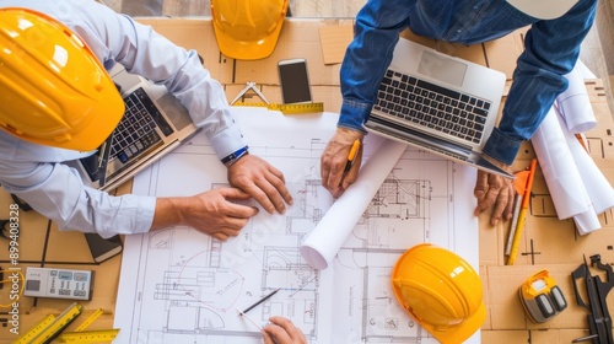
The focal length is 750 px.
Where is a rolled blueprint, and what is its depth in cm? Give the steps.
Location: (350, 207)
Edges: (308, 263), (397, 141)
Size in the image = sqrt((397 - 308)^2 + (263 - 141)^2) = 151 px
Physical size: about 38.0 cm
Distance from the camera = focal length * physical size / size in the image = 750 * 38.0 / 151 = 188.7 cm
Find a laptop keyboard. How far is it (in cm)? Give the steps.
Location: (432, 106)
Edges: (380, 89), (484, 123)
Size in the image = sqrt((484 - 380)^2 + (123 - 89)^2) = 109 px
Physical size: about 28.6 cm
Distance from the camera = focal length * physical size / size in the image = 750 * 28.6 / 109 = 196.8 cm
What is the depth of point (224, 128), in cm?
198.8
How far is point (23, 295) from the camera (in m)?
1.939
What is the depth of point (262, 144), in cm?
203.8
